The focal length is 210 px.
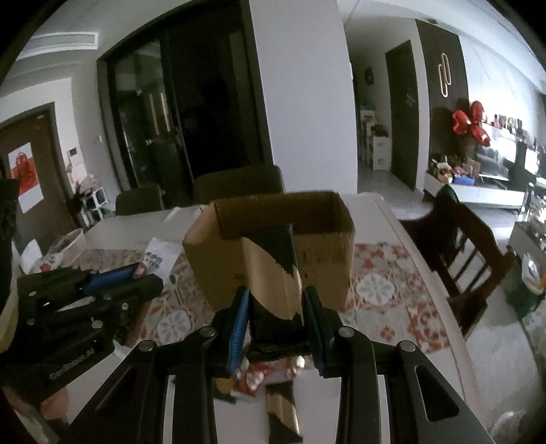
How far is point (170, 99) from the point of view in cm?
128.3

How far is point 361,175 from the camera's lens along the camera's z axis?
305.6cm

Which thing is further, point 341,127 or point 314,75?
point 341,127

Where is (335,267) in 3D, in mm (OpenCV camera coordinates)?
(77, 42, 266)

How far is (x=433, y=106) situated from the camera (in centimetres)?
151.6

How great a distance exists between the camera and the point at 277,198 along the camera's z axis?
0.376 meters

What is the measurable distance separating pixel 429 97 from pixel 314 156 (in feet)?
5.673

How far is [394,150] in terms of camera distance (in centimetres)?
280.0

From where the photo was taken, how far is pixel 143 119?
1.396 m

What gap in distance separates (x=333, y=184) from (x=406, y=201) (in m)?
1.362

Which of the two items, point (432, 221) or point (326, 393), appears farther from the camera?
point (432, 221)

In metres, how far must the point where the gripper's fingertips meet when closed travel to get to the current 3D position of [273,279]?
0.016

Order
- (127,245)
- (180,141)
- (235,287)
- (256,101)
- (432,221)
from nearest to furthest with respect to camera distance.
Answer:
(235,287)
(432,221)
(127,245)
(256,101)
(180,141)

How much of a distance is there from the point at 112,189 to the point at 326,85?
7.094ft

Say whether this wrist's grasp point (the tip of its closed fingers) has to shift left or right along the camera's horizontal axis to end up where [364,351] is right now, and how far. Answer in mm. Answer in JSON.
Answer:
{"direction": "right", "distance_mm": 30}

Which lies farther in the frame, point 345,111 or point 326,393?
point 345,111

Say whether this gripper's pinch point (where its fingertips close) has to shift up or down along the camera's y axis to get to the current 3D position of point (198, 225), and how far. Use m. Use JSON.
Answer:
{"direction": "up", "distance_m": 0.052}

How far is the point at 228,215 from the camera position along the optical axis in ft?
1.310

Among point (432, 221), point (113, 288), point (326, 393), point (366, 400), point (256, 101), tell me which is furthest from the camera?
point (256, 101)

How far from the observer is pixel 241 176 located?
0.782 meters

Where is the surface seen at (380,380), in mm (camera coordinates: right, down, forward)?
(139, 194, 207)

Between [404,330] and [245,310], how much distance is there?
294 mm

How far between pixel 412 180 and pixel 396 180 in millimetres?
413

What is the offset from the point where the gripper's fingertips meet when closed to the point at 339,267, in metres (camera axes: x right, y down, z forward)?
(0.082, 0.006, 0.136)

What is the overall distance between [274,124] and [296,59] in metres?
0.492

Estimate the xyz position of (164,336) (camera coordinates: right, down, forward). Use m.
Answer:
(-0.201, 0.182, 0.307)

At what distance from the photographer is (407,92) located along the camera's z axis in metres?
1.944
